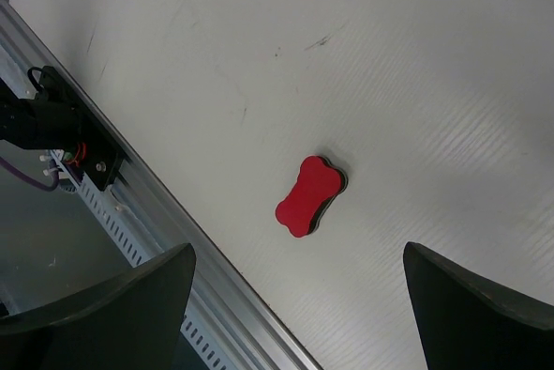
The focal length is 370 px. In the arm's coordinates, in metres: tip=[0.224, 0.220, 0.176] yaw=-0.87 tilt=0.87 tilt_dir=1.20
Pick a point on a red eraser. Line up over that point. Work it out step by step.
Red eraser: at (320, 182)
Spot straight below the gripper: (402, 204)
Gap right in the picture ~ -0.066 m
Gap up in the picture ~ 0.015 m
Picture right, in the arm's axes = (cos(yaw), sin(yaw)) = (cos(-0.87), sin(-0.87)) = (0.645, -0.764)
Picture up, in the arm's axes = (-sin(yaw), cos(yaw)) = (0.764, 0.645)
Move = gap right * picture right + gap up * picture up = -0.066 * (0.645, -0.764) + 0.015 * (0.764, 0.645) = (-0.031, 0.060) m
New position = tip + move = (0.224, 0.220) + (-0.031, 0.060) = (0.193, 0.280) m
Length of the move = sqrt((-0.031)**2 + 0.060**2) = 0.068 m
Lined up before moving (within 0.02 m)? 0.068 >= 0.02, so no
